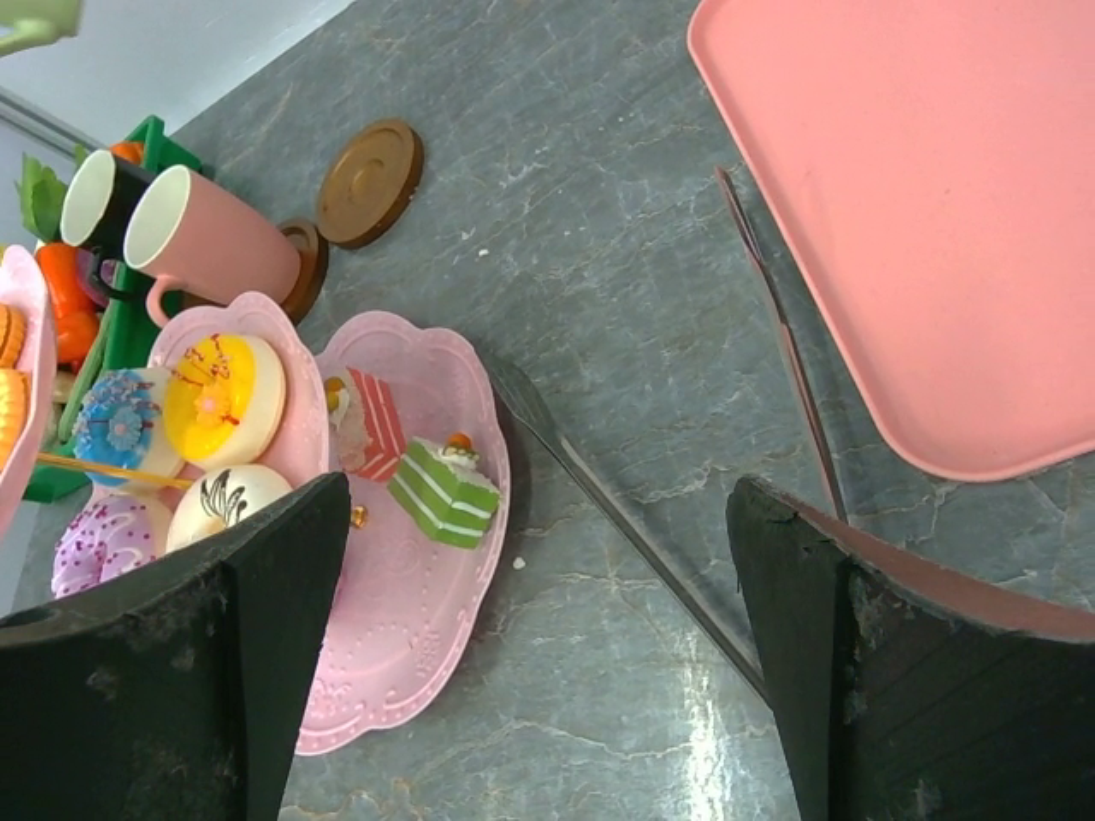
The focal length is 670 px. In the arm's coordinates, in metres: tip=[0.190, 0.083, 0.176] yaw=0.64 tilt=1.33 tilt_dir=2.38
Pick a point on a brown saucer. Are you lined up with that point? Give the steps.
Brown saucer: at (370, 183)
Spot straight below the gripper: (763, 579)
Gap right in the picture ≈ -0.258 m
Gap up in the picture ≈ 0.325 m
Picture right, in the arm's axes = (cos(yaw), sin(yaw)) = (cos(0.64), sin(0.64)) = (0.802, 0.597)
Picture up, in the arm's axes = (-sin(yaw), cos(yaw)) = (-0.597, 0.802)
Move = gap right × picture right + gap up × picture up = -0.258 × (0.802, 0.597) + 0.325 × (-0.597, 0.802) = (-0.401, 0.107) m
Target = tip + move = (0.190, 0.083) + (-0.401, 0.107) = (-0.211, 0.190) m
Distance to move = √((-0.401)² + 0.107²) = 0.415 m
Lined up (within 0.02 m)? 0.415 ≥ 0.02, so no
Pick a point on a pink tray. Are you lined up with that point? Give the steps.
Pink tray: at (914, 137)
Spot straight below the gripper: (763, 579)
Gap right in the picture ≈ 0.095 m
Gap up in the picture ≈ 0.183 m
Picture right, in the arm's axes = (cos(yaw), sin(yaw)) = (cos(0.64), sin(0.64)) = (0.802, 0.597)
Picture up, in the arm's axes = (-sin(yaw), cos(yaw)) = (-0.597, 0.802)
Move = gap right × picture right + gap up × picture up = 0.095 × (0.802, 0.597) + 0.183 × (-0.597, 0.802) = (-0.033, 0.203) m
Target = tip + move = (0.190, 0.083) + (-0.033, 0.203) = (0.157, 0.286) m
Distance to move = √((-0.033)² + 0.203²) = 0.206 m
Lined up (within 0.02 m)? 0.206 ≥ 0.02, so no
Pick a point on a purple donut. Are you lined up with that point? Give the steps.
Purple donut: at (120, 531)
Spot straight below the gripper: (763, 579)
Gap right in the picture ≈ -0.263 m
Gap up in the picture ≈ 0.031 m
Picture right, in the arm's axes = (cos(yaw), sin(yaw)) = (cos(0.64), sin(0.64)) = (0.802, 0.597)
Picture up, in the arm's axes = (-sin(yaw), cos(yaw)) = (-0.597, 0.802)
Move = gap right × picture right + gap up × picture up = -0.263 × (0.802, 0.597) + 0.031 × (-0.597, 0.802) = (-0.229, -0.132) m
Target = tip + move = (0.190, 0.083) + (-0.229, -0.132) = (-0.039, -0.049) m
Distance to move = √((-0.229)² + (-0.132)²) = 0.264 m
Lined up (within 0.02 m)? 0.264 ≥ 0.02, so no
